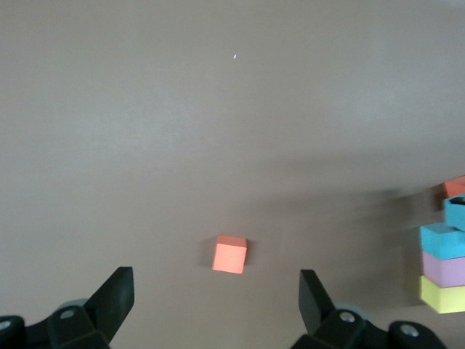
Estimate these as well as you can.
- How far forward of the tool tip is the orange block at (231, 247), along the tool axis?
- Looks like 42.2 cm.
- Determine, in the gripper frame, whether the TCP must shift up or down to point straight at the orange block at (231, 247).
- Move down.
